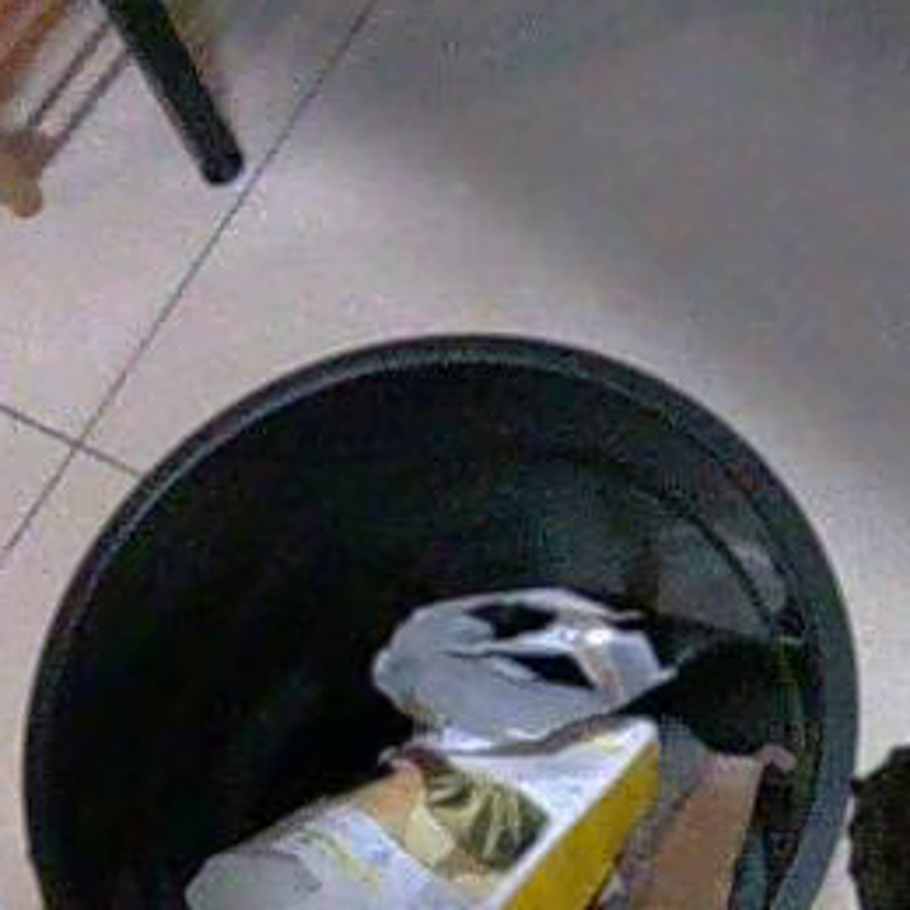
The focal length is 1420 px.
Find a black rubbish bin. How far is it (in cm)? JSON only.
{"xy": [397, 477], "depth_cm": 51.0}
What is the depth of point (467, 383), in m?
0.454
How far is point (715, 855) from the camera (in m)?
0.545
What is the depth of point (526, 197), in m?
0.746
